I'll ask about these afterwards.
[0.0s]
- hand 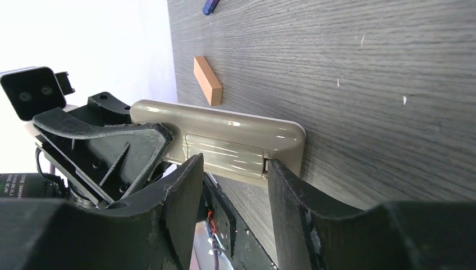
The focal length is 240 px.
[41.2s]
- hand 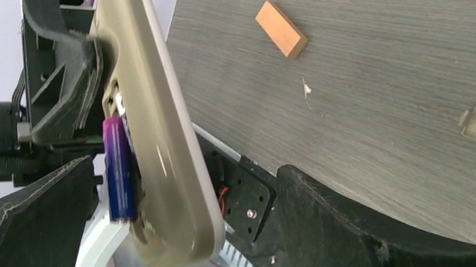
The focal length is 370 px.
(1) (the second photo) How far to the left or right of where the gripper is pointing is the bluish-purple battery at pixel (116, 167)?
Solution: Left: 0.026 m
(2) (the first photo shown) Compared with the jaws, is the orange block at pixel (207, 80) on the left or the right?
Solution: Left
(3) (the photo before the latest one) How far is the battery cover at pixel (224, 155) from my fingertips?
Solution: 0.015 m
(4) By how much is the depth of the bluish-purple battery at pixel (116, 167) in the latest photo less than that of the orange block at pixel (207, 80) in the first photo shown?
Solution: 0.135 m
